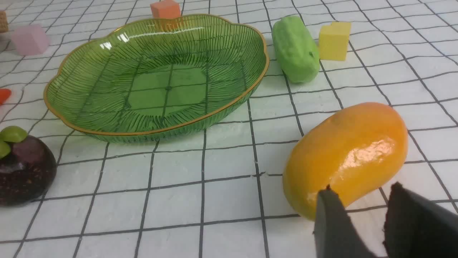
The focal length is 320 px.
**I'd like to know the width of the orange-yellow oval toy mango.**
The real width of the orange-yellow oval toy mango is roughly 6 cm.

**From where this photo was taken, how far away is the orange cube @ column 162, row 12?**
As far as I can tell, the orange cube @ column 162, row 12 is 50 cm from the camera.

**Please tell me how long the orange-yellow oval toy mango is.**
The actual length of the orange-yellow oval toy mango is close to 11 cm.

